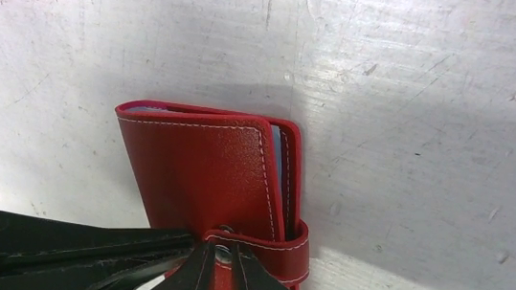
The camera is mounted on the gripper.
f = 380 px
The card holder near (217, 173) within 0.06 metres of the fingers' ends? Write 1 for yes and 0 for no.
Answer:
1
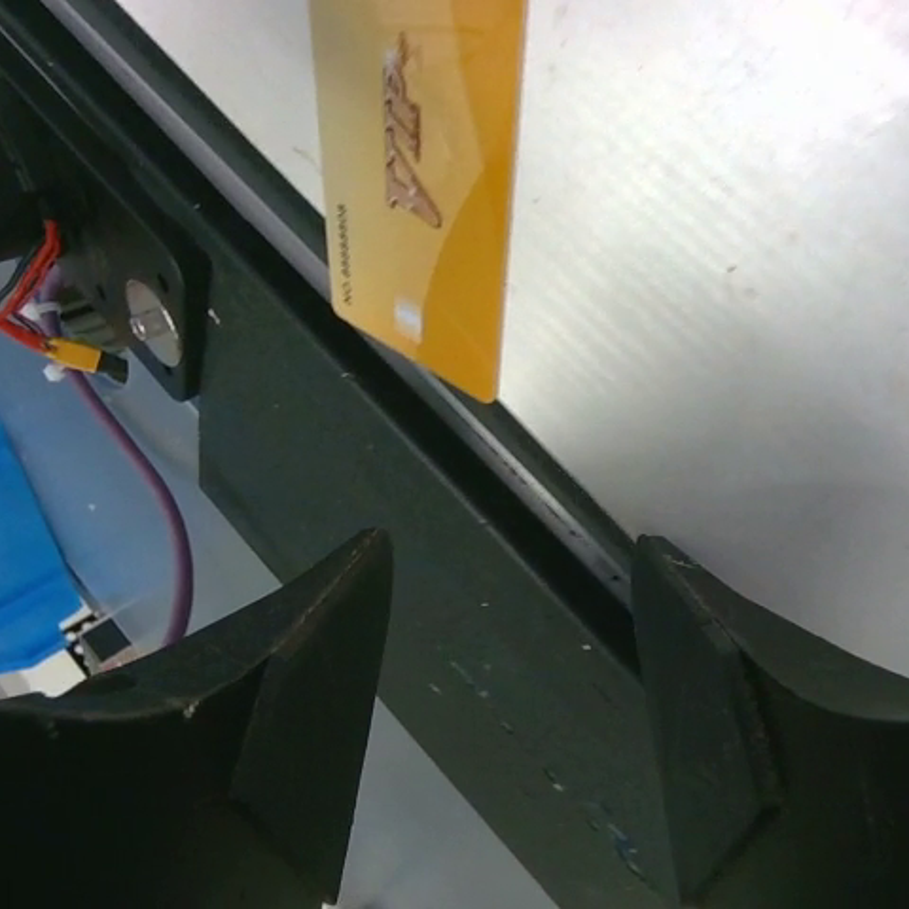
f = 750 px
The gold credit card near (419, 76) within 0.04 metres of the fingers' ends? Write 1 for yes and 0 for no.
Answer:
0
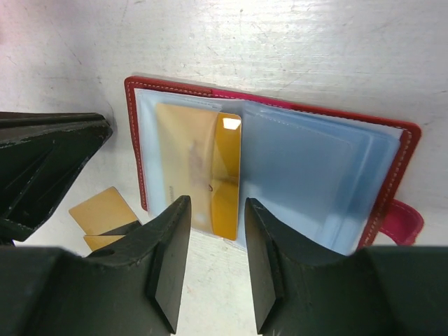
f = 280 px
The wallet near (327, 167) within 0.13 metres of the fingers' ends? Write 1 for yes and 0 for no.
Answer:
1
